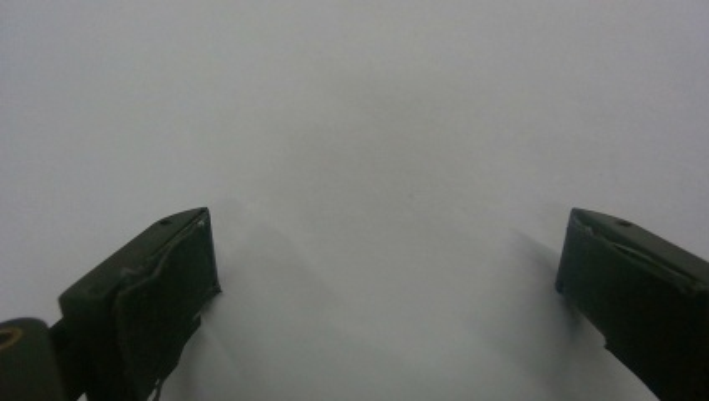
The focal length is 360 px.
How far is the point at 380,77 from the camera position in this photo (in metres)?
0.146

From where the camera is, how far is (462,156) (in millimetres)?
133

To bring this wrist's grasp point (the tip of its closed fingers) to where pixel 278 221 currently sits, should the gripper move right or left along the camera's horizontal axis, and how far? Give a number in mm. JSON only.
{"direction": "left", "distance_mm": 35}

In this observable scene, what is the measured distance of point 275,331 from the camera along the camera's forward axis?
0.367 ft

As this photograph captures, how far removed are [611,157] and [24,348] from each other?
16.6 centimetres

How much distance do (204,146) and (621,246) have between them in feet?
0.424

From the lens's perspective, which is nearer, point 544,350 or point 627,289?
point 627,289

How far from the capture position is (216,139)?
136mm

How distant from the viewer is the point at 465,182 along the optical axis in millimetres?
129

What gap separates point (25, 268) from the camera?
0.383 ft

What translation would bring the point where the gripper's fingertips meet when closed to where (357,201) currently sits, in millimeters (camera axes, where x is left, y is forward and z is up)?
(8, 15, 6)

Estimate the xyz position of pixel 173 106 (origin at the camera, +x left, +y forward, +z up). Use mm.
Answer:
(71, 141, 37)

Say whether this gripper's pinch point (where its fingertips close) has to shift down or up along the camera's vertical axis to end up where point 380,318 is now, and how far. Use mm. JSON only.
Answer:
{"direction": "down", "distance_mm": 30}

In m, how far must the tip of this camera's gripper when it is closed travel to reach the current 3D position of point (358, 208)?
0.016

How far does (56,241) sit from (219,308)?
61mm

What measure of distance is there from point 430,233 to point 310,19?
0.103 meters

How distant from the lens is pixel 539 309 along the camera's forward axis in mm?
115

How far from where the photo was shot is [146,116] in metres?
0.140

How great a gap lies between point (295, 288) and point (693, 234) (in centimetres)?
13.4

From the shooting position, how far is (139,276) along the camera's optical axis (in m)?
0.062

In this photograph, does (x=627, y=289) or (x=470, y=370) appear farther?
(x=470, y=370)

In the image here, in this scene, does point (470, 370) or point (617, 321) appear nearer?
point (617, 321)

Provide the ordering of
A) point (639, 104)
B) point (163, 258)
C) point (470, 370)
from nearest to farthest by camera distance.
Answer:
point (163, 258)
point (470, 370)
point (639, 104)

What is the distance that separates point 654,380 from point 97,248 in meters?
0.151

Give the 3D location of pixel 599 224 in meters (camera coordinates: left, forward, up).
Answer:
(-0.055, 0.080, -0.005)

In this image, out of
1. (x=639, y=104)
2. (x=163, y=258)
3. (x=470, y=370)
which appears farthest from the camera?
(x=639, y=104)

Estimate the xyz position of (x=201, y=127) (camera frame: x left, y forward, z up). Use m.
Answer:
(0.058, 0.138, 0.028)
